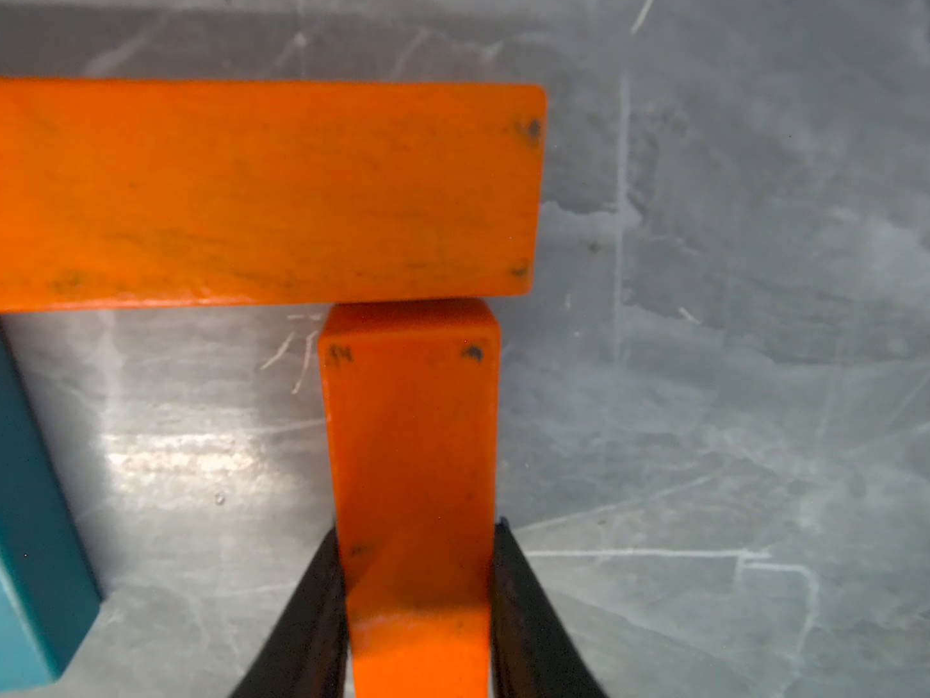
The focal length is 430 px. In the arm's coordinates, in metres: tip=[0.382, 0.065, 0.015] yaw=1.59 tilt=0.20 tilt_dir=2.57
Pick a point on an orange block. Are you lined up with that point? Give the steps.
Orange block: at (411, 436)
Where the gripper would land: (423, 551)
Error right in the image ~ -0.004 m
Error up in the image ~ 0.036 m
Image right, in the arm's axes = (cos(yaw), sin(yaw)) = (cos(1.59), sin(1.59)) = (-0.019, 1.000)
Image up, in the arm's axes = (-sin(yaw), cos(yaw)) = (-1.000, -0.019)
Move = error right * image right + error up * image up = -0.004 * (-0.019, 1.000) + 0.036 * (-1.000, -0.019) = (-0.036, -0.005) m
Goal = tip + move = (0.382, 0.065) + (-0.036, -0.005) = (0.346, 0.060) m
Distance to move = sqrt((-0.036)**2 + (-0.005)**2) = 0.036 m
Lined up (within 0.02 m)? 0.036 >= 0.02, so no
